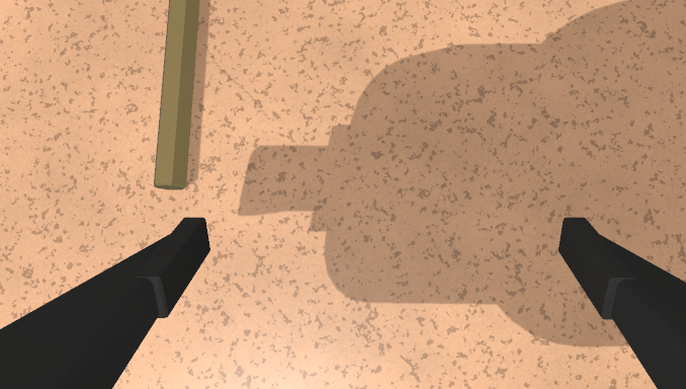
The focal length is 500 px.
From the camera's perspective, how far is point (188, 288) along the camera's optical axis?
146mm

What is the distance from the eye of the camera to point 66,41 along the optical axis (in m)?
0.16

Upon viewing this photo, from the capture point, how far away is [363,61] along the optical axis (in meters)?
0.15

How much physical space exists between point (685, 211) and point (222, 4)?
0.496ft

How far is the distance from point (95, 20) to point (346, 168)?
0.09 metres

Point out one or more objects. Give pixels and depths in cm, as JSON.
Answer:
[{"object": "hex key", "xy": [174, 58], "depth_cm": 14.9}]

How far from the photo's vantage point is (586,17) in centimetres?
14.8

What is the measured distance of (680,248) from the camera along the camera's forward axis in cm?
13.5

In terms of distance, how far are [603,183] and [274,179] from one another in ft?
0.31

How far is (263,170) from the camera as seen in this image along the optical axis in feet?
0.49

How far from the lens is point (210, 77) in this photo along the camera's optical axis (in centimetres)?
15.6

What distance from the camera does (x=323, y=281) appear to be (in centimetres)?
14.2

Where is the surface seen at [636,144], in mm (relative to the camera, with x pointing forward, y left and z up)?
(140, -86, 15)

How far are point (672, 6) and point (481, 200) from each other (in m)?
0.08

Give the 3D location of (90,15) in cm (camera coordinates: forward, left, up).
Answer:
(16.3, 7.9, 5.6)
